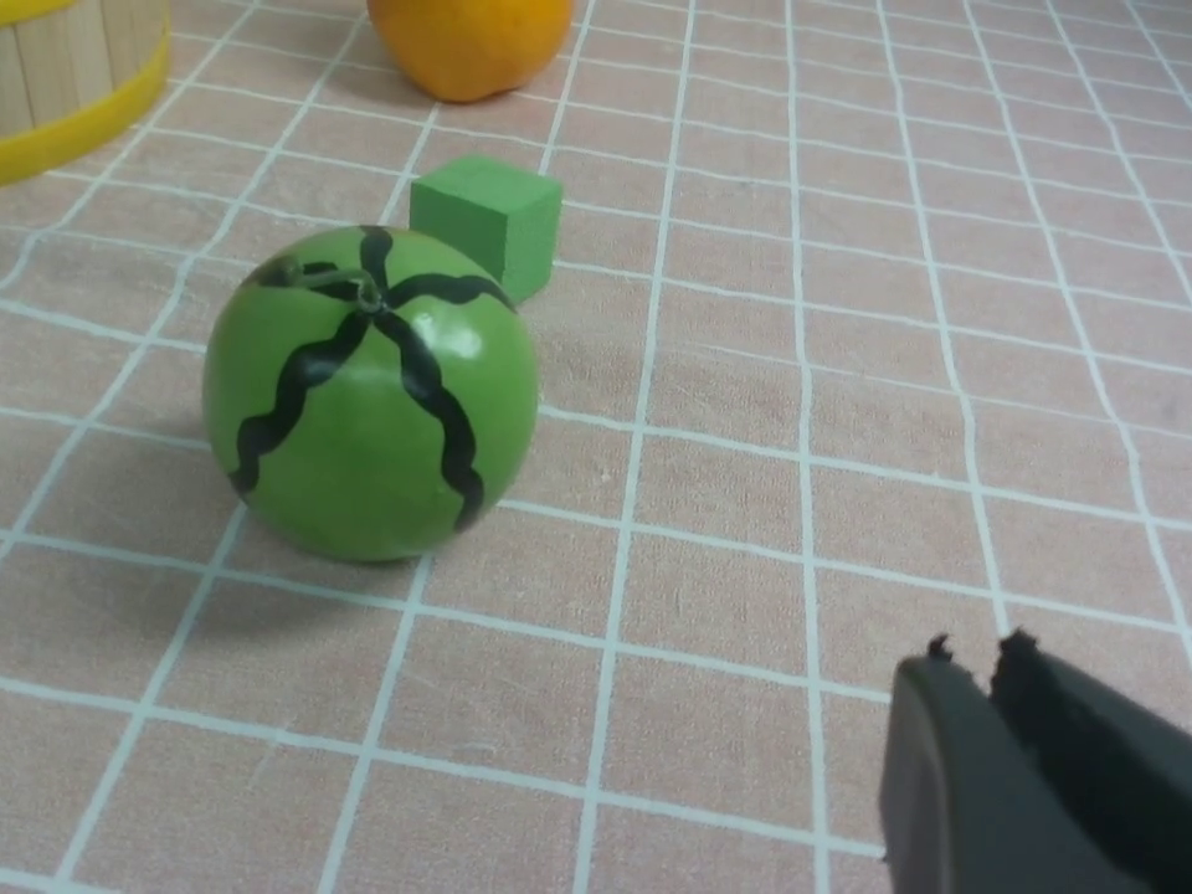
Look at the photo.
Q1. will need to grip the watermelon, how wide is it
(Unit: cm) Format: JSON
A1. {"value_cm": 7.2}

